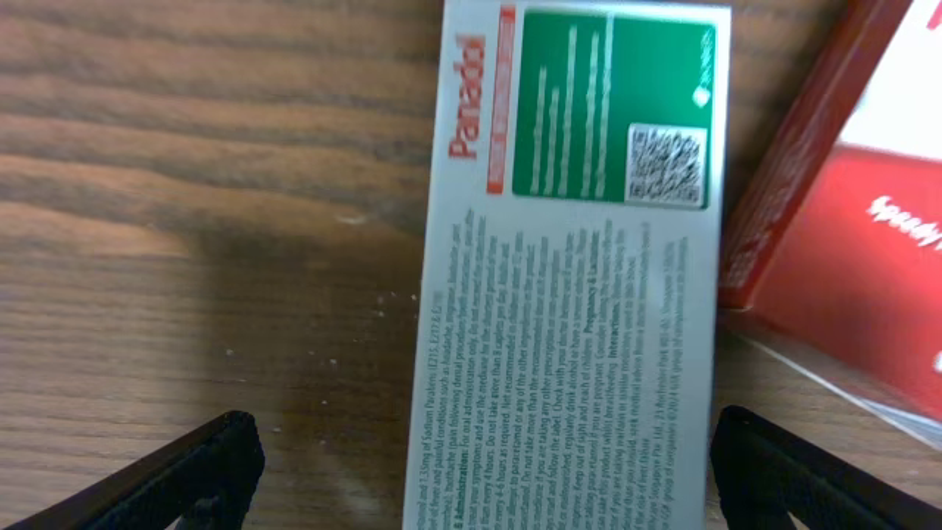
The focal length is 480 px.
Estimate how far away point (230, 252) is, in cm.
10.9
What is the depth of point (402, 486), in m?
0.104
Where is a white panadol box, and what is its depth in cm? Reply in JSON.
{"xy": [564, 361], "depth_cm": 8.1}
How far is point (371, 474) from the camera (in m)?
0.105
